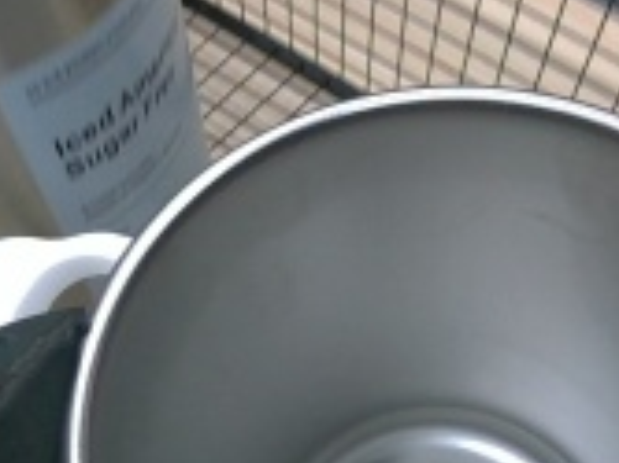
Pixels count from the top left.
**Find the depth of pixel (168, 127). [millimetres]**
170 millimetres

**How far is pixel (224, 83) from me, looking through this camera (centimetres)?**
32.5 centimetres

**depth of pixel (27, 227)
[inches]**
6.1 inches

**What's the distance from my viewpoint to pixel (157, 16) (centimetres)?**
15.3 centimetres

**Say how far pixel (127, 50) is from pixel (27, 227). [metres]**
0.039 metres

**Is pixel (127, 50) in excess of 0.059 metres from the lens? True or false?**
True

